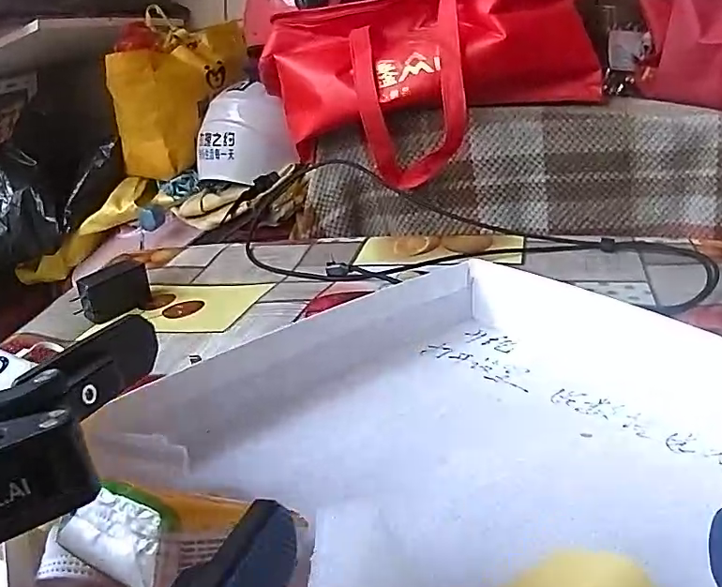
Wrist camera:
What's the camera depth reading for the spot at pixel (488,539) (mm)? Roughly is fine. Leave out the unit.
199
What's the camera depth reading for the spot at pixel (306,450) (mm)? Roughly is fine. Leave out the unit.
271
What's the camera depth reading for the spot at pixel (557,485) (mm)? Roughly is fine. Leave out the unit.
220
What's the camera depth reading for the spot at pixel (663,127) (mm)? Roughly is fine. Leave out the unit.
545
What's the camera depth reading for the spot at pixel (476,535) (mm)? Roughly is fine. Leave out the unit.
202
